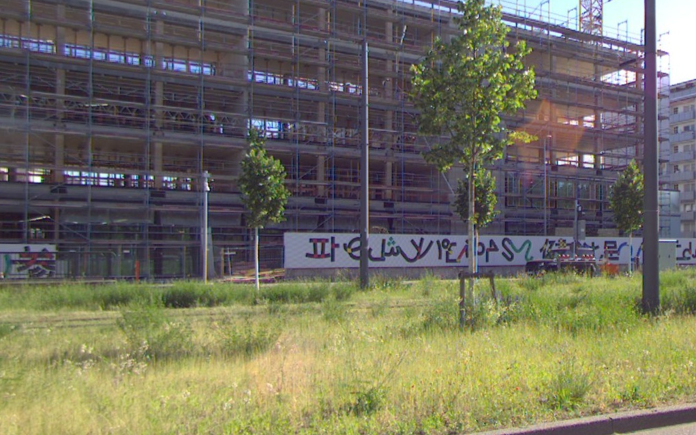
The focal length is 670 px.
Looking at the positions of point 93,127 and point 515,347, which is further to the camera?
point 93,127

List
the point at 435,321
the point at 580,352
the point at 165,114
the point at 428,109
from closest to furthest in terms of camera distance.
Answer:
the point at 580,352 → the point at 435,321 → the point at 428,109 → the point at 165,114

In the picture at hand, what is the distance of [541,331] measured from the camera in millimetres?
9494

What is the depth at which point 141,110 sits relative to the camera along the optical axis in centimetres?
5199

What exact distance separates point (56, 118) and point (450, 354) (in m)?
39.4

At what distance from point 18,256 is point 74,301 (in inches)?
827

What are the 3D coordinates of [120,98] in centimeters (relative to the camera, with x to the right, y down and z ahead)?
(-1342, -685, 4323)

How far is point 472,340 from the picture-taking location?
8.58 m

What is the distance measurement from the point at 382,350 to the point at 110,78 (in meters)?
42.3

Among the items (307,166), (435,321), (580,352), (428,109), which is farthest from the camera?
(307,166)

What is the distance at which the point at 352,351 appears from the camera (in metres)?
8.17

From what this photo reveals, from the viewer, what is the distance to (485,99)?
1112 cm

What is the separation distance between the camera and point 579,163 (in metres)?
58.8

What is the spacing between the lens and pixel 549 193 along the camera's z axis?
57.3m

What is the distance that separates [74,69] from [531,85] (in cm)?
3925

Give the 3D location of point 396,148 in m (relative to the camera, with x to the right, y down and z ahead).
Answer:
(3.79, -5.00, 51.34)

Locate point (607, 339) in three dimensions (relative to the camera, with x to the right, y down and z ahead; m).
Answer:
(3.42, 1.55, 8.44)

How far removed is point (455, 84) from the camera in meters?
11.6

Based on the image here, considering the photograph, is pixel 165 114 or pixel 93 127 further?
pixel 165 114

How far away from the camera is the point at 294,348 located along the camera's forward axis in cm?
873

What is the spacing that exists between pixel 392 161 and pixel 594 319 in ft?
151

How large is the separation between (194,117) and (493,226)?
80.8ft

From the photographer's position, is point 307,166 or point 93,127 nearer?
point 93,127
